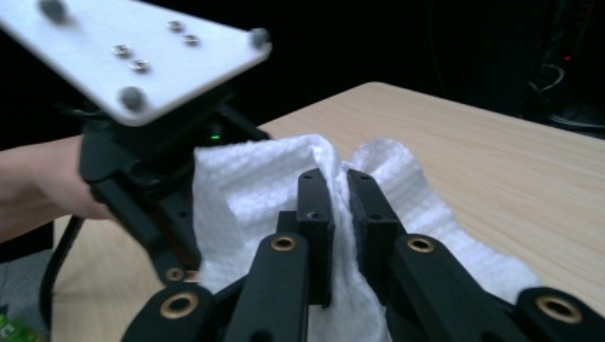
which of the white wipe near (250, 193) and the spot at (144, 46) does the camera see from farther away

The white wipe near (250, 193).

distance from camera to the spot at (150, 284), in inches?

11.4 in.

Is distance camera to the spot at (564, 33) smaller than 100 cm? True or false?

False.

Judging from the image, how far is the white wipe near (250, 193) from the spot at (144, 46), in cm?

6.3 cm.

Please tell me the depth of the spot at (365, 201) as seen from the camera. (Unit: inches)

3.4 in.

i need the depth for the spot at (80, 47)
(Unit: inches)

3.6 in.

